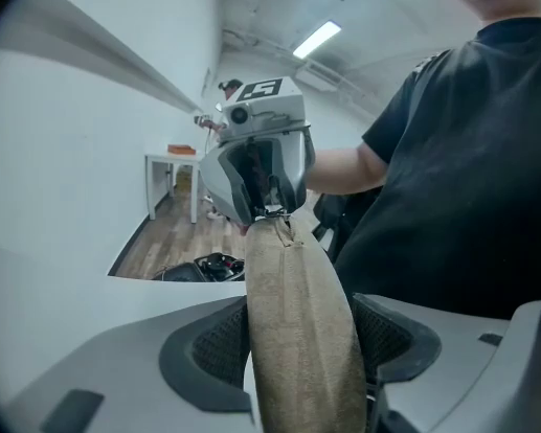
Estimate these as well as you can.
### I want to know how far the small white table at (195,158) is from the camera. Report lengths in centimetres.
172

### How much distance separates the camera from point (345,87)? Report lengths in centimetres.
293

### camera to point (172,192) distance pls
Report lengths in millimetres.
2500

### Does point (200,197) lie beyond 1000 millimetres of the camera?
Yes

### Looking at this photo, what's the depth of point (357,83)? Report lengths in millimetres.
2702

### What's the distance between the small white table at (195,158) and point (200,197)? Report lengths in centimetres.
111

